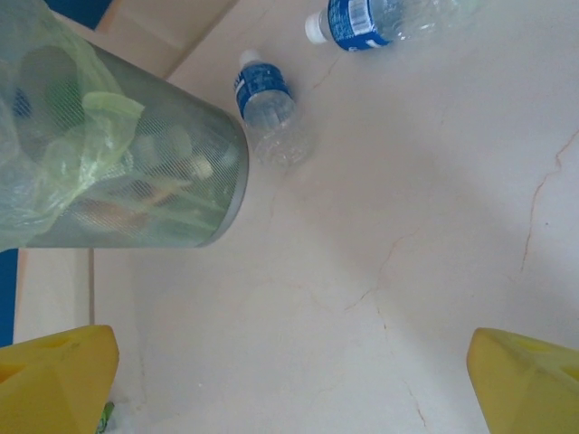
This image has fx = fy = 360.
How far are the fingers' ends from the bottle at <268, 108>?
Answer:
About 34.8 cm from the bottle at <268, 108>.
